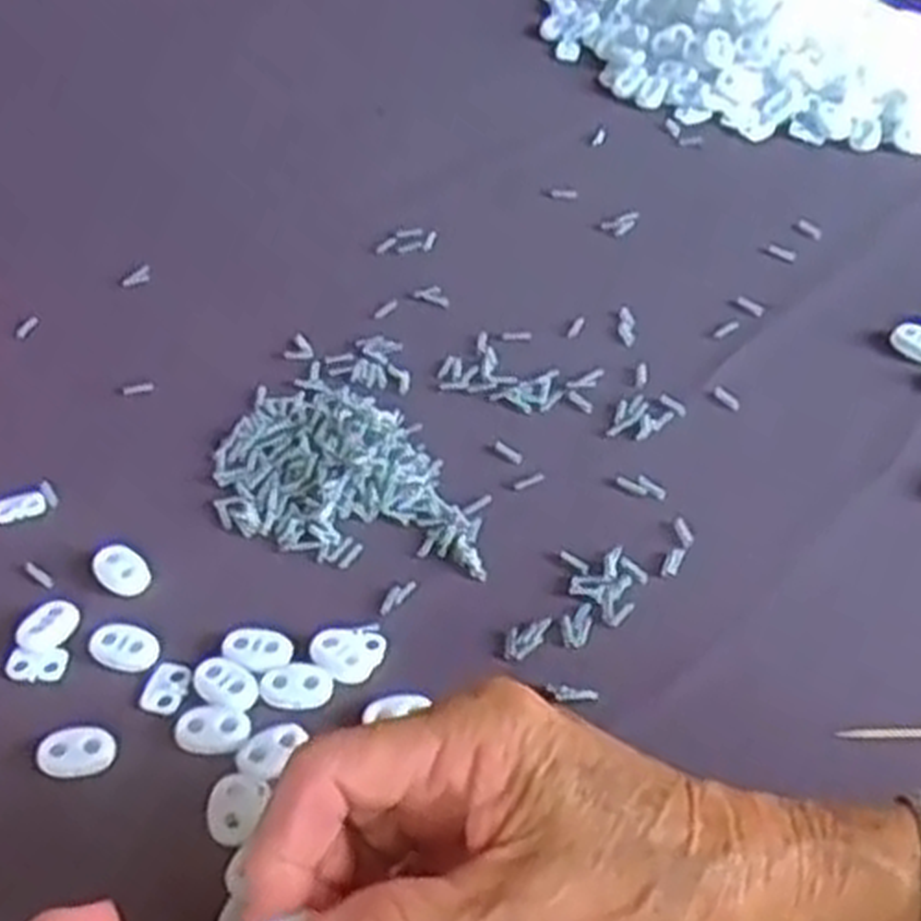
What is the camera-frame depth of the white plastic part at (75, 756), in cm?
38.2
